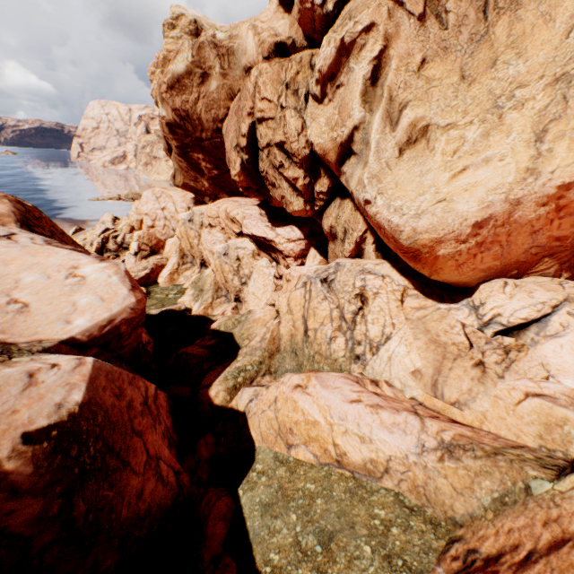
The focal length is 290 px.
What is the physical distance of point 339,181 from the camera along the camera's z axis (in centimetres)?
1666

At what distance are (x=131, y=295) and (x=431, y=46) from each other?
17.2 m

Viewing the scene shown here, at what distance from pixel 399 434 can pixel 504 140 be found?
11.6 meters

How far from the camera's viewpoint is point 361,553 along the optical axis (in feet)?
24.5

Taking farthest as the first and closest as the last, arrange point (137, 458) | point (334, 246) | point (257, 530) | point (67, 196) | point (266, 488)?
point (67, 196), point (334, 246), point (266, 488), point (257, 530), point (137, 458)

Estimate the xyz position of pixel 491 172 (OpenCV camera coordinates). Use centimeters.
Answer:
(772, -430, 1080)

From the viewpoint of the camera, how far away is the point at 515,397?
9.88 m

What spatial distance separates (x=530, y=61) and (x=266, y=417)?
18.5m

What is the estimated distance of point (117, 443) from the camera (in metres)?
7.78

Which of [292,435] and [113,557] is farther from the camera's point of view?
[292,435]

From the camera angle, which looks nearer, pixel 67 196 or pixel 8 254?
pixel 8 254

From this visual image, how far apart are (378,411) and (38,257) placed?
14866 millimetres

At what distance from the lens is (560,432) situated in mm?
8602

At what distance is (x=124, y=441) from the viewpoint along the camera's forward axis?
26.5 ft

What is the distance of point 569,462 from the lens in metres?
7.24

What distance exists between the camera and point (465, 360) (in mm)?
11086

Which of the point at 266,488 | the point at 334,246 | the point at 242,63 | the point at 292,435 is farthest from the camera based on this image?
the point at 242,63

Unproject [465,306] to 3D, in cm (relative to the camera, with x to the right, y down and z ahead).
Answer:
(817, 88, 1317)

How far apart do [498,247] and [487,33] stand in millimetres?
10100

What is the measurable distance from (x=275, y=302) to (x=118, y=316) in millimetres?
8970

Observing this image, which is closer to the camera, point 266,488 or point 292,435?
point 266,488

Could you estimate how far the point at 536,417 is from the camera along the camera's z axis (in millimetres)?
9164

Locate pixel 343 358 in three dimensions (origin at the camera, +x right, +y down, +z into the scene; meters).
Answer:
(2.72, 3.41, 13.73)
